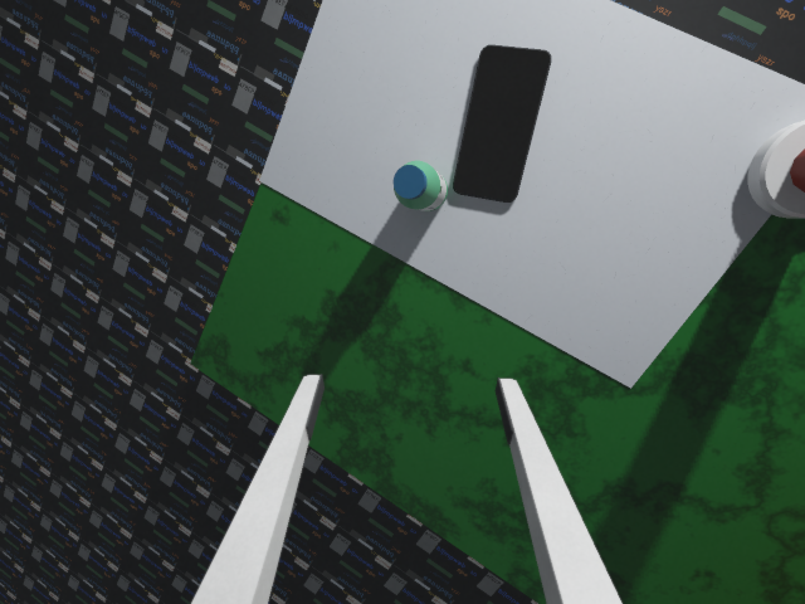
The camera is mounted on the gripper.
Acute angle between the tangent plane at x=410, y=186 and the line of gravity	90 deg
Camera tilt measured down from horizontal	72 deg
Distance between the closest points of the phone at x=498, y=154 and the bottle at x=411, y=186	0.006 meters
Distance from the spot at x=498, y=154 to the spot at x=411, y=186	0.130 meters
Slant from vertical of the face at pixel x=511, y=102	90 deg
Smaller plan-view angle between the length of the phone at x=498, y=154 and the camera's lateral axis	79 deg
